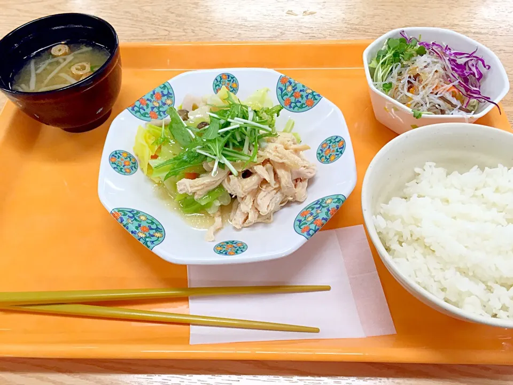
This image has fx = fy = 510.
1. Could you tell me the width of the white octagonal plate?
Approximately 182 mm
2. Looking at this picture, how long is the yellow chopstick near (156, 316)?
Approximately 202 mm
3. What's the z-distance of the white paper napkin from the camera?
Approximately 331 mm
